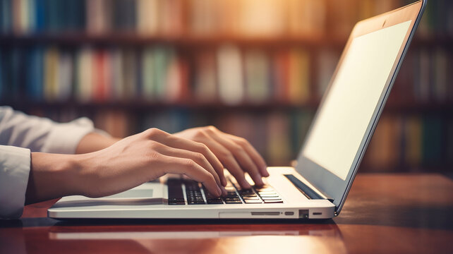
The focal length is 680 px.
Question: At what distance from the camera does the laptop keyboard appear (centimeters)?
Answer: 66.0 centimetres

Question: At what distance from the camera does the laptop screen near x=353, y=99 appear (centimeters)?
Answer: 70.6 centimetres

